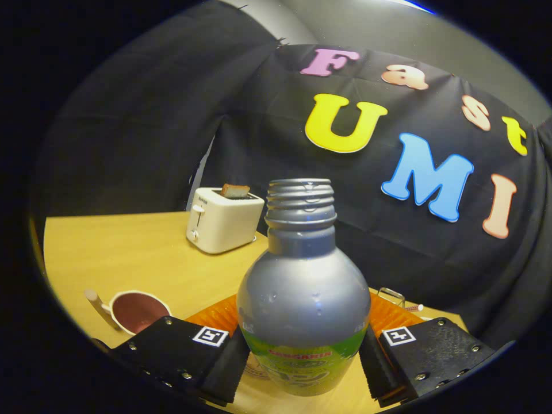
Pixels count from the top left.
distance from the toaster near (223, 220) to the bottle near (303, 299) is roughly 41 centimetres
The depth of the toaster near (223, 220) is 45 centimetres.
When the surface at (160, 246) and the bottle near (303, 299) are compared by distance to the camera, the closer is the bottle near (303, 299).
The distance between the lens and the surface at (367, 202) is 58 centimetres.
